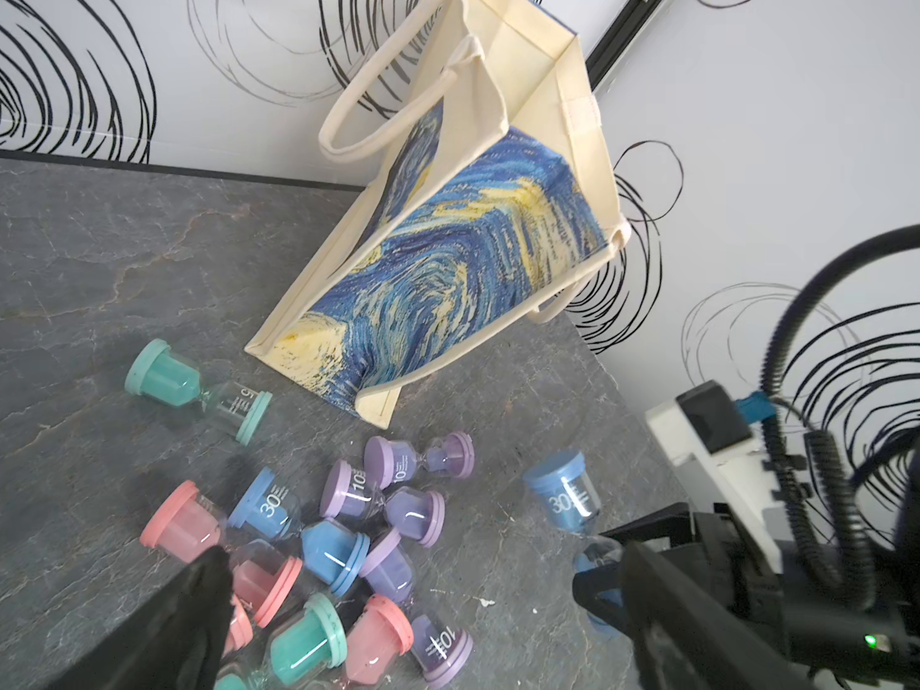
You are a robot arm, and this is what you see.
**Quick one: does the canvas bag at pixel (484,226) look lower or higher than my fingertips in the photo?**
Higher.

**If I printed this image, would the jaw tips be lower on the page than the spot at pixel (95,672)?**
No.

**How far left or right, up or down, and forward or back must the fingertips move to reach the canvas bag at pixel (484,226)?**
Right 4.6 centimetres, up 0.5 centimetres, forward 25.3 centimetres.

